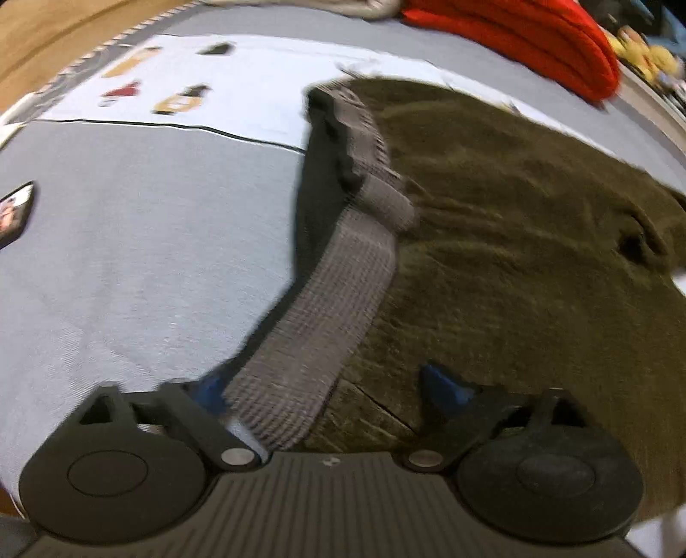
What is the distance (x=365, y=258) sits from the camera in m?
0.16

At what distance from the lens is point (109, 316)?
157 mm

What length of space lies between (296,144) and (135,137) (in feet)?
0.55

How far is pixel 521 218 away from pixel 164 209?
0.26 meters

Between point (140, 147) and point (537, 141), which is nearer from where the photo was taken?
point (140, 147)

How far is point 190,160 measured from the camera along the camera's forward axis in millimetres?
227

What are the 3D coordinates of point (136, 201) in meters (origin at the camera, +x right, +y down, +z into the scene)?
(-0.150, -0.065, 0.203)

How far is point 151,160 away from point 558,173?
14.38 inches

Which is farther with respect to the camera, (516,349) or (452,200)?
(452,200)

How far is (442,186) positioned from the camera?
0.21 m

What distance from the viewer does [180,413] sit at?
75mm

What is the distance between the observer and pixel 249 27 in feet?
1.43

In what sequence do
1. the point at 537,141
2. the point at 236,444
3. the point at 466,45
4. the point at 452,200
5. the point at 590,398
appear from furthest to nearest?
the point at 466,45 > the point at 537,141 > the point at 452,200 > the point at 590,398 > the point at 236,444

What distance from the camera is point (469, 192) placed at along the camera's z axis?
0.21 meters

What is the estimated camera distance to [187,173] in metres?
0.22

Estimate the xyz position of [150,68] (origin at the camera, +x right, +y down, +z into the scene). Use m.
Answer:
(-0.274, -0.327, 0.334)

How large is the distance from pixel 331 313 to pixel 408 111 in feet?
0.72

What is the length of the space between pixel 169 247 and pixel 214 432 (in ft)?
0.50

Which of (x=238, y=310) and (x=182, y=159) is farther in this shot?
(x=182, y=159)

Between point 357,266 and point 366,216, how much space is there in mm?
35

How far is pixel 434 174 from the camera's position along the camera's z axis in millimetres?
218

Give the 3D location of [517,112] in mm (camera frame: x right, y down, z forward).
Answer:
(257, -245, 345)

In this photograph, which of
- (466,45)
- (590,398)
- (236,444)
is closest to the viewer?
(236,444)
